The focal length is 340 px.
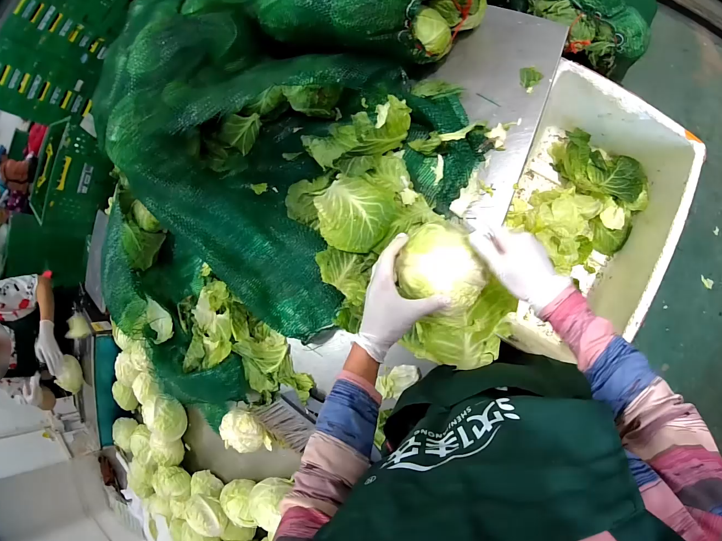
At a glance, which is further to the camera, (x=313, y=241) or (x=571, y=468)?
(x=313, y=241)

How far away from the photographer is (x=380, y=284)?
0.441m

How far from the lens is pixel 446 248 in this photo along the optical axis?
437mm

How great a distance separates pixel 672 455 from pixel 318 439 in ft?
1.211

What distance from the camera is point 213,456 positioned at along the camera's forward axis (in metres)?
0.778

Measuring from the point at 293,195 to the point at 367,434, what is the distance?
47.7 centimetres

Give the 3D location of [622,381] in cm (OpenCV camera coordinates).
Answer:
(27.1, 12.3, 26.4)

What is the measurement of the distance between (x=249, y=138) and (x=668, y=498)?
845 millimetres

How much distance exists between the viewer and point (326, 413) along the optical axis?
379 millimetres

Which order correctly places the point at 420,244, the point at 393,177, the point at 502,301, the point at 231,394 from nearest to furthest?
the point at 420,244
the point at 502,301
the point at 393,177
the point at 231,394

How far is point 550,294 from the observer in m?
0.352

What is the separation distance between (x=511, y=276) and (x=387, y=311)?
16.0cm

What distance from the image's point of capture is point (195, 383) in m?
0.648

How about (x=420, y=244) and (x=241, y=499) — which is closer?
(x=420, y=244)

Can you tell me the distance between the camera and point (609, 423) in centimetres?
19.7

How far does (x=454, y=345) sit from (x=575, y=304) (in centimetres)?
24.5

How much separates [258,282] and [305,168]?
0.813ft

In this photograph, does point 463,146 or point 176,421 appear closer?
point 463,146

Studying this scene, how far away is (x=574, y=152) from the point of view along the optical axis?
75.3 centimetres

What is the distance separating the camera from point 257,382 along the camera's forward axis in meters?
0.701

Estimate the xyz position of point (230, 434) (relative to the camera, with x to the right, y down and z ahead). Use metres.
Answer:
(-0.300, 0.345, 0.633)

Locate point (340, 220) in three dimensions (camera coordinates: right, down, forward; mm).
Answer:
(-38, -88, 593)

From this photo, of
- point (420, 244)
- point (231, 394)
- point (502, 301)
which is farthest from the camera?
point (231, 394)
